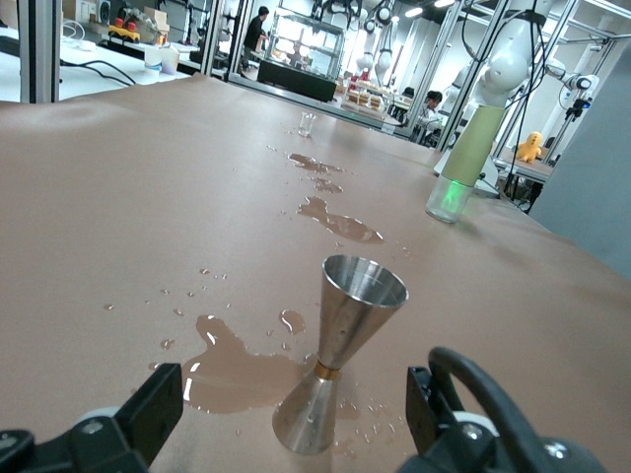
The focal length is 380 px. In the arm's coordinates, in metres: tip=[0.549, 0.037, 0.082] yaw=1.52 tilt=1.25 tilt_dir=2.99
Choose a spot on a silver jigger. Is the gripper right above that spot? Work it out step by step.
Silver jigger: pixel (356, 320)
Where the gripper would land: below the image
Offset right in the image ≈ 0.025 m
Offset up in the image ≈ 0.032 m
Image right, in the arm's axes = (cos(yaw), sin(yaw)) = (cos(1.52), sin(1.52)) = (0.051, 0.999)
Image up, in the arm's axes = (-sin(yaw), cos(yaw)) = (-0.999, 0.051)
Move = offset right × image right + offset up × image up = 0.025 × (0.051, 0.999) + 0.032 × (-0.999, 0.051) = (-0.031, 0.027) m
Target = tip + move = (0.549, 0.037) + (-0.031, 0.027) = (0.518, 0.064) m
Length of the move = √((-0.031)² + 0.027²) = 0.041 m
Lined up (within 0.02 m)? 0.041 ≥ 0.02, so no
